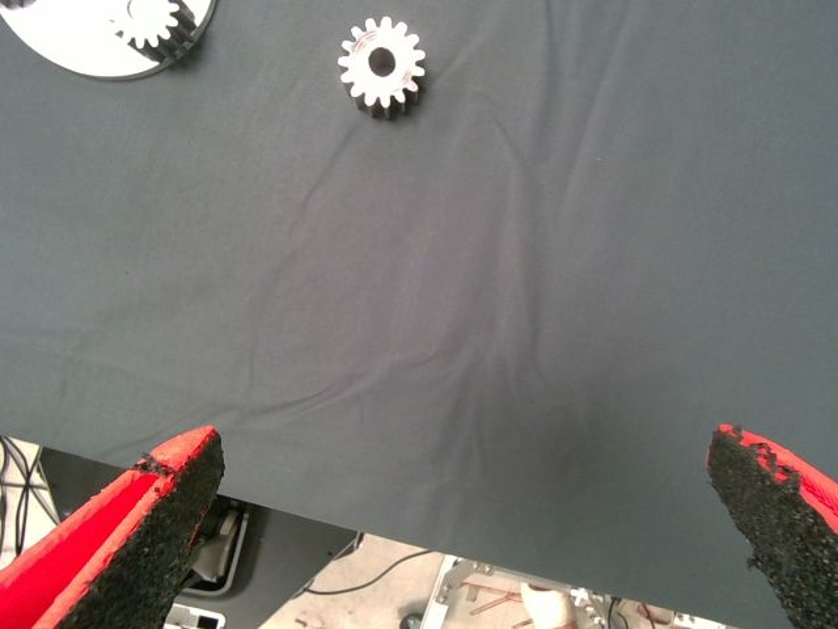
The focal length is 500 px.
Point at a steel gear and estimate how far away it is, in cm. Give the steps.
Pixel: (382, 68)
Edge pixels: (368, 111), (392, 26)
Span in the image = sqrt((392 - 368)**2 + (111 - 26)**2) = 88 px
Actual span ~ 5.0 cm
Depth = focal length * actual span / span in the image = 500 * 5.0 / 88 = 28.4 cm
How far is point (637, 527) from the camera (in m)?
0.38
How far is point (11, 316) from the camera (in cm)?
33.7
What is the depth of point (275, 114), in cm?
32.7
